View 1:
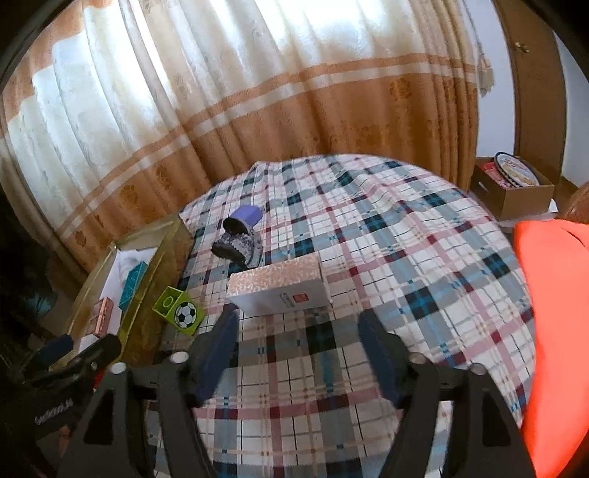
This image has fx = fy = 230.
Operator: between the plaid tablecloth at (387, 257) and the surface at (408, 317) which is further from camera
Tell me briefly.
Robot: Probably the plaid tablecloth at (387, 257).
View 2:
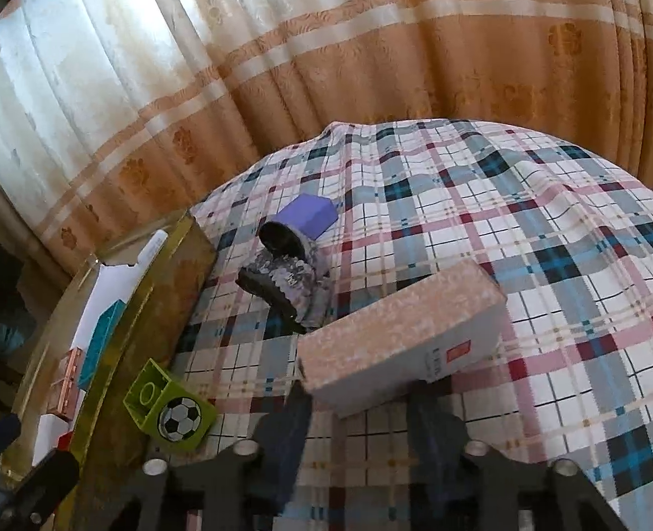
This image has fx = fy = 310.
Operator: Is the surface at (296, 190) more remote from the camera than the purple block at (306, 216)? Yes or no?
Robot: Yes.
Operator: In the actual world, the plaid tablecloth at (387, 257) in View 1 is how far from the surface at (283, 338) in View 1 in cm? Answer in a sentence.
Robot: The distance is about 11.6 cm.
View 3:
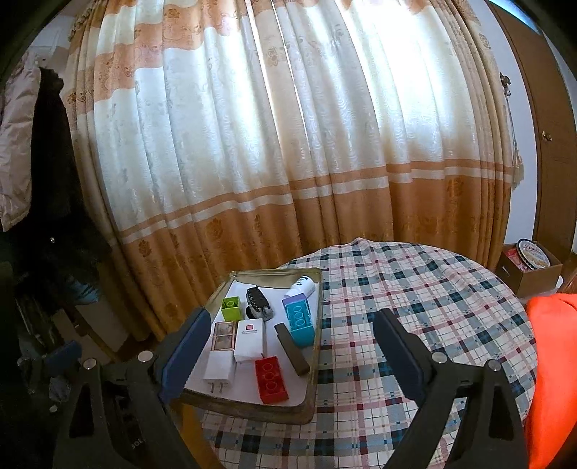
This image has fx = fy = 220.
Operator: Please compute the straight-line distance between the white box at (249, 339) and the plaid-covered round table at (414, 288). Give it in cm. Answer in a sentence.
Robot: I'd say 31.3 cm.
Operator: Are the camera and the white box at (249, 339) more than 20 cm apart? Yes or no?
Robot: Yes.
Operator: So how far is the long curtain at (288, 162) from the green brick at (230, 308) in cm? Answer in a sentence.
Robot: I'd say 50.9 cm.
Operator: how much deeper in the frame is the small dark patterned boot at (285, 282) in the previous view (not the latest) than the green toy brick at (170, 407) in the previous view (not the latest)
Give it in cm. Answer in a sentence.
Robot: That's about 3.8 cm.
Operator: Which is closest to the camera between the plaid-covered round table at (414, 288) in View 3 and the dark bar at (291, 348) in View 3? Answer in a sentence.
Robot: It's the dark bar.
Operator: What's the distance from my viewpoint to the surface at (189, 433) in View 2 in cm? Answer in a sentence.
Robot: I'd say 13.5 cm.
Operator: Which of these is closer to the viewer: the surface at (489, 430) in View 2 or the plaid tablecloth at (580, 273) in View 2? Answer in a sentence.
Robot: The surface at (489, 430) in View 2 is in front.
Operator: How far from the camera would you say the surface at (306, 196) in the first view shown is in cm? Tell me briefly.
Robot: Approximately 31.9 cm.
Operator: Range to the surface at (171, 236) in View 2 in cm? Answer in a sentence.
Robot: The camera is 22.2 cm from the surface at (171, 236) in View 2.
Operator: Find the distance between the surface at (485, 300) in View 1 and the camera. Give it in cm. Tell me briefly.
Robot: 12.4 cm, roughly.
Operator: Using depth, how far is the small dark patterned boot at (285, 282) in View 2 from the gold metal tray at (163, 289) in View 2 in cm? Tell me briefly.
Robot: Around 10.4 cm.
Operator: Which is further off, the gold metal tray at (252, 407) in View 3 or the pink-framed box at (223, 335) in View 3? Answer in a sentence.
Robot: The pink-framed box is more distant.
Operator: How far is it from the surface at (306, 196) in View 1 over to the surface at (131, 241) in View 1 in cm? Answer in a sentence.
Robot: It's about 33.0 cm.
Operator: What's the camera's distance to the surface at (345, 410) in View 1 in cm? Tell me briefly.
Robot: Close to 11.8 cm.
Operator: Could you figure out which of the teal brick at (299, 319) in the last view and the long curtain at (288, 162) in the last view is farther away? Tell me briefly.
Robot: The long curtain.
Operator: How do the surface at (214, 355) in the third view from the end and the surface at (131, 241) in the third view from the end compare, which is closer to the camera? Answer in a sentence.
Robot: The surface at (214, 355) in the third view from the end is nearer.
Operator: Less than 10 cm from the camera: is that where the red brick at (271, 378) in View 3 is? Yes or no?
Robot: No.
